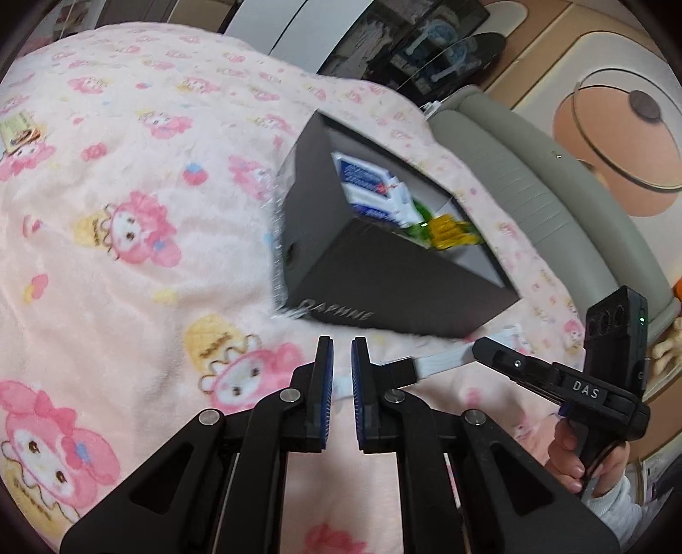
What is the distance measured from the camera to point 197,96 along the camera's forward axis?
0.327 m

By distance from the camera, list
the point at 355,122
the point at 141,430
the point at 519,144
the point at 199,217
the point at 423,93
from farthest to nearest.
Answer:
the point at 423,93 > the point at 519,144 > the point at 355,122 > the point at 199,217 > the point at 141,430

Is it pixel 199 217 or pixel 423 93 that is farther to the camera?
pixel 423 93

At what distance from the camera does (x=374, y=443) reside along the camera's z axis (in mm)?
68

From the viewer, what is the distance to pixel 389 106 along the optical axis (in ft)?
3.119

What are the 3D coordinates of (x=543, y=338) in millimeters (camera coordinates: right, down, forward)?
(408, 120, 392)

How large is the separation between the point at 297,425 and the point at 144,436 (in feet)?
0.345

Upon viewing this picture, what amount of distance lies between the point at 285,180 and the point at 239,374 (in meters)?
0.219

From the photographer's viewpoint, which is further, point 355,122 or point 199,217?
point 355,122

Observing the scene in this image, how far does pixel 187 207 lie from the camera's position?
20.0cm

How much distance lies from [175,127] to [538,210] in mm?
1062

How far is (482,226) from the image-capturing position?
63.5 cm

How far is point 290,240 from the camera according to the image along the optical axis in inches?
8.86

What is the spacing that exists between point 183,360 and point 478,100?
164.0cm

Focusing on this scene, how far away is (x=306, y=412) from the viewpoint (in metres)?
0.076

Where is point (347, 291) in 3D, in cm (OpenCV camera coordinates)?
(0.7, 1.0, 19.7)

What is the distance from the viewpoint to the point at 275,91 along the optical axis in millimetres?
525

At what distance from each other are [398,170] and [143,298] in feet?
1.225

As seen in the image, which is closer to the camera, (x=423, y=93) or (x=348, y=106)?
(x=348, y=106)

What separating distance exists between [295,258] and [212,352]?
0.096m

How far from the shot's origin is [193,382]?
131mm

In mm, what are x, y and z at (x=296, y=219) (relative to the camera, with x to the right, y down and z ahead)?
(-37, -51, 225)

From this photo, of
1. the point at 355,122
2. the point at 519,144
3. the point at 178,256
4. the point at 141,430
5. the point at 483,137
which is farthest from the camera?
the point at 483,137
